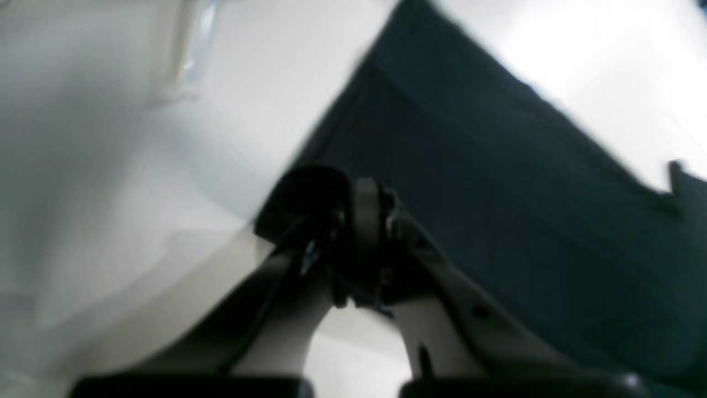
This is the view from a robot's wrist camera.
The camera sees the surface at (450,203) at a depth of 26.6 cm.
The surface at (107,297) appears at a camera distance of 16.8 cm.
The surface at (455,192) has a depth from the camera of 27.0 cm.
